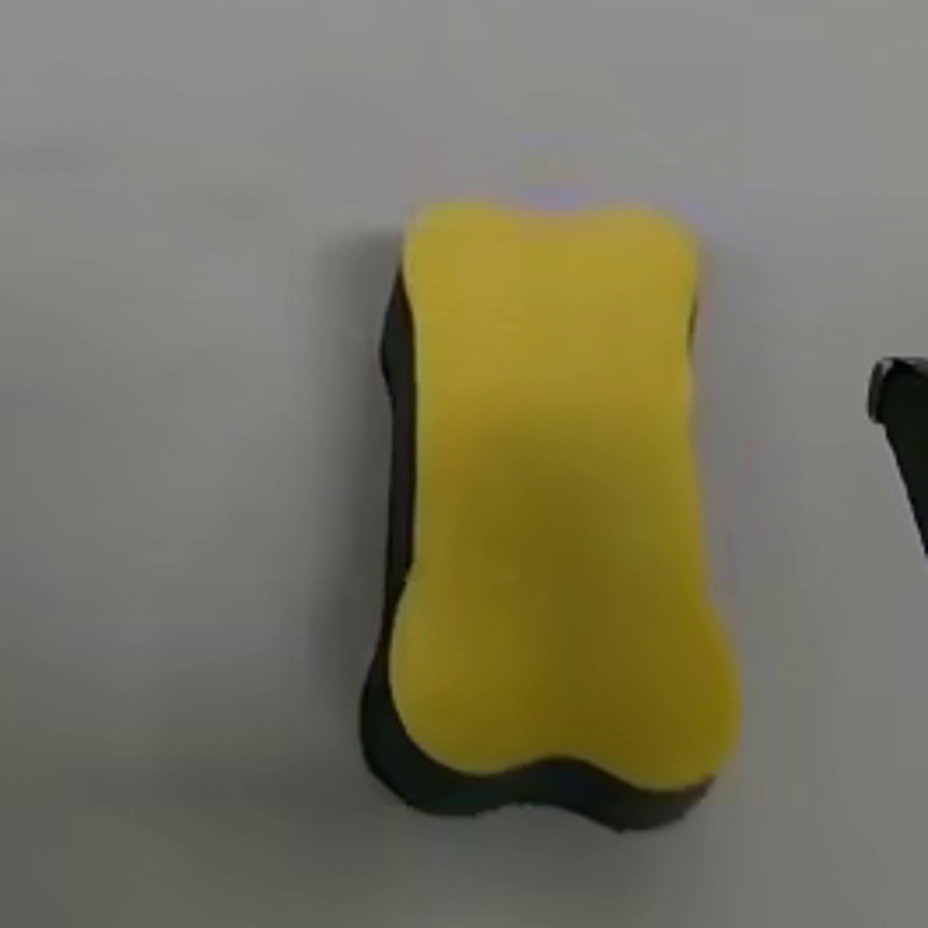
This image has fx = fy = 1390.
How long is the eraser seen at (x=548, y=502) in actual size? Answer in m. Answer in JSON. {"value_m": 0.069}
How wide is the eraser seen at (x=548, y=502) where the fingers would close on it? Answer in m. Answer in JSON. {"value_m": 0.034}
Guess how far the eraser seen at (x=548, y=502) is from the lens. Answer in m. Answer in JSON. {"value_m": 0.152}
